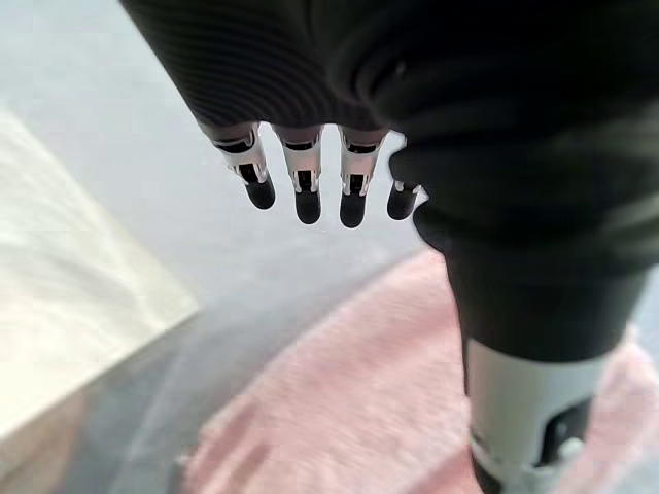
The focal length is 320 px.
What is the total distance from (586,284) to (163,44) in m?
0.09

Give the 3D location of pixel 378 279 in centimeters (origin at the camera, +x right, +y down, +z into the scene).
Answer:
(3.9, 1.3, 30.4)

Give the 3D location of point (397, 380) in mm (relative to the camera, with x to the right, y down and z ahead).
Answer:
(49, 91, 259)

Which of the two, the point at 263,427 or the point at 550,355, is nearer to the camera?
the point at 550,355

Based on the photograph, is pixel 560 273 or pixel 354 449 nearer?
pixel 560 273

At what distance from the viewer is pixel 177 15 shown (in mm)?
58

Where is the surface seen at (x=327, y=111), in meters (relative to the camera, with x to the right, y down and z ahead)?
(-0.002, -0.039, 0.081)

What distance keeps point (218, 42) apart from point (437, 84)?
0.134 ft

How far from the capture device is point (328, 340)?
0.30 metres

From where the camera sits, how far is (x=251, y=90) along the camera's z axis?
0.07 meters

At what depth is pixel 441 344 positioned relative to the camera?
0.26m

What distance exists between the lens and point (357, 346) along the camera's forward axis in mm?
284

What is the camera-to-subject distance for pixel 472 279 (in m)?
0.07

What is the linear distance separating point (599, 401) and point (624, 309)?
0.27 metres

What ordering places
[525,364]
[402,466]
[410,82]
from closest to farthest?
[410,82], [525,364], [402,466]

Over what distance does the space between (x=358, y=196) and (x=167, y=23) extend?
11.8cm

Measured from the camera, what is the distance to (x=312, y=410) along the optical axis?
0.867ft

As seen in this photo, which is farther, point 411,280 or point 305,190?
point 411,280

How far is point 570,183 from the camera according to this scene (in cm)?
4.9

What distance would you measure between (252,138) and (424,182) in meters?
0.09

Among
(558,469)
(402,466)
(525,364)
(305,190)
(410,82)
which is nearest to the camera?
(410,82)

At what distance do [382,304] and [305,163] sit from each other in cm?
17.9

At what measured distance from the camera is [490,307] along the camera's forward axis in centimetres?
6.9
